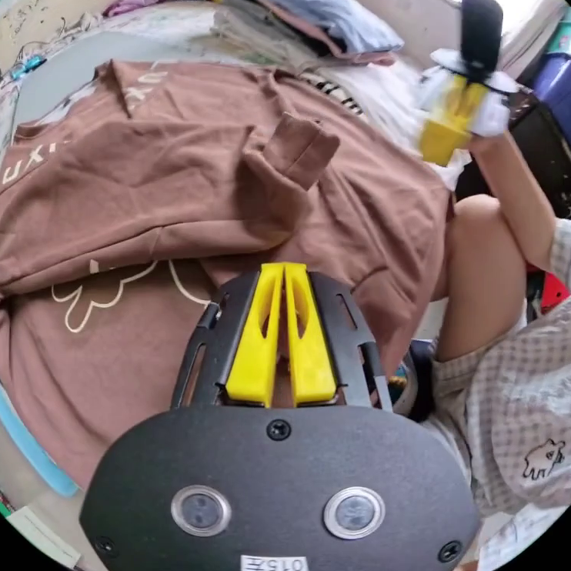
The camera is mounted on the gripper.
<question>How far is the surface at <99, 357> from me, looking through this camera? (Unit: centimeters) Digits only.</question>
<answer>15.9</answer>
<question>Q: distance between the surface at <215, 181> and the surface at <171, 208>? (Unit: centimeters) Digits only.</question>
<answer>5.9</answer>
<question>Give me the range from the camera to the surface at <198, 104>. (Unit: centimeters) Digits only.</question>
<answer>24.4</answer>
<question>I want the depth gap: how far behind the surface at <188, 226> is the surface at <255, 188>? (Unit: centimeters) Digits only.</question>
<answer>3.7</answer>
<question>Which sits in front relative to the camera, the surface at <215, 181> or the surface at <275, 70>?</question>
<answer>surface at <215, 181></answer>
<question>How far from the camera would you say the surface at <171, 208> is? (Unit: centimeters) Digits only.</question>
<answer>19.6</answer>
